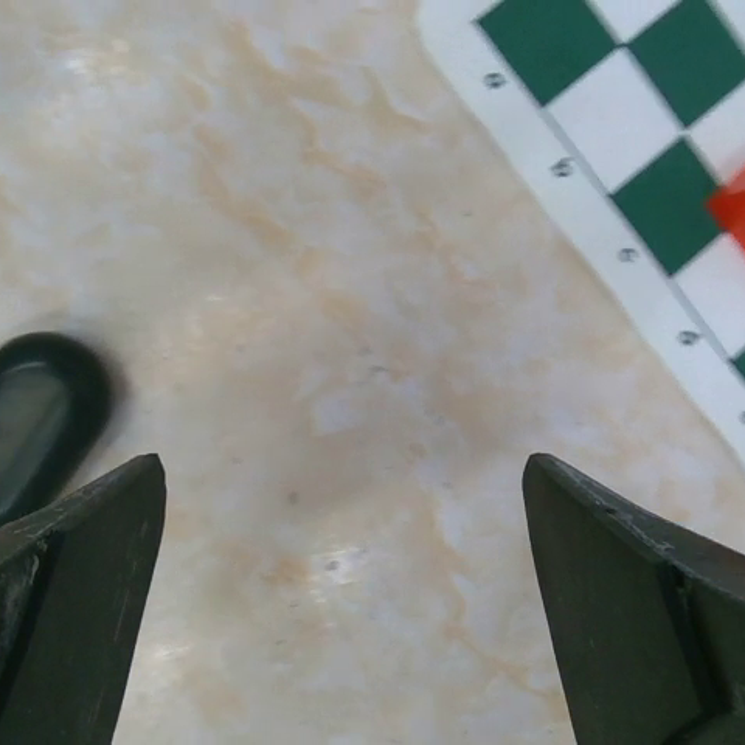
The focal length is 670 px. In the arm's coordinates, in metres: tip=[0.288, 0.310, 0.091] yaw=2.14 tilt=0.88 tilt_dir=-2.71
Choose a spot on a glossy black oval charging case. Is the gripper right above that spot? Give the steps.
Glossy black oval charging case: at (20, 430)
Going straight down, the gripper lands at: (312, 440)
Offset right in the image ≈ -0.086 m
Offset up in the image ≈ 0.005 m
Image right, in the arm's axes = (cos(yaw), sin(yaw)) = (cos(2.14), sin(2.14)) = (-0.539, 0.842)
Image up, in the arm's axes = (-sin(yaw), cos(yaw)) = (-0.842, -0.539)
Move = offset right * image right + offset up * image up = -0.086 * (-0.539, 0.842) + 0.005 * (-0.842, -0.539) = (0.042, -0.075) m
Goal = tip + move = (0.288, 0.310) + (0.042, -0.075) = (0.330, 0.235) m
Distance to move = sqrt(0.042^2 + (-0.075)^2) = 0.086 m
Lined up (within 0.02 m)? 0.086 >= 0.02, so no
